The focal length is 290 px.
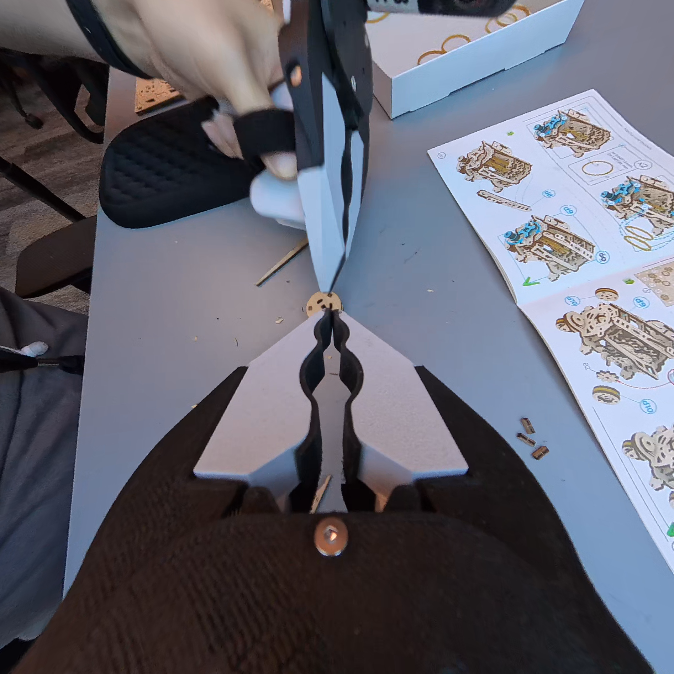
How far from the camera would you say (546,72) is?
250 millimetres

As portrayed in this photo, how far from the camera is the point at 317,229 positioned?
0.507 ft

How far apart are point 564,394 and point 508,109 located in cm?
23.9

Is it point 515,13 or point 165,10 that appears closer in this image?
point 165,10

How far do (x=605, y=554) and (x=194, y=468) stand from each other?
20.3 cm

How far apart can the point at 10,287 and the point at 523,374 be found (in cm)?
195.0

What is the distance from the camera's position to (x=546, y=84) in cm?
24.6

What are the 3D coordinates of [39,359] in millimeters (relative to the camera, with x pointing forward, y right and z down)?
(250, -260, 20)

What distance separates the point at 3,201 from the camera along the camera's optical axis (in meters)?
1.494

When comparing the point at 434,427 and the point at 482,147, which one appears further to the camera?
the point at 482,147

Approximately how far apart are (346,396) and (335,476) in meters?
0.050

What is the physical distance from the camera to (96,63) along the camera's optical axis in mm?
708

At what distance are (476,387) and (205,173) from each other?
280mm

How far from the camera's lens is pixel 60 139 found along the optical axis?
1568 millimetres

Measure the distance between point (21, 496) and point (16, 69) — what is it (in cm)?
300.9

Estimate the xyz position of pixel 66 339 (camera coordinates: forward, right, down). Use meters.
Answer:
(0.290, -0.274, 0.003)

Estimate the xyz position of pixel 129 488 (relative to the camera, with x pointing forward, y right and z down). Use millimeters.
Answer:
(61, -44, 33)

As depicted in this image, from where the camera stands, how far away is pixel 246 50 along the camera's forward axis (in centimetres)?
14.8

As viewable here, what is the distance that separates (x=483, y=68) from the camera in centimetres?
24.9

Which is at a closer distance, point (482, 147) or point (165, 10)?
point (165, 10)

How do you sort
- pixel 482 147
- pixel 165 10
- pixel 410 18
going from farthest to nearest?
pixel 410 18, pixel 482 147, pixel 165 10

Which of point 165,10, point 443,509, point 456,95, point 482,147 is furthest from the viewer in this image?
point 456,95

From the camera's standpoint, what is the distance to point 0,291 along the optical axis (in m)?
0.283
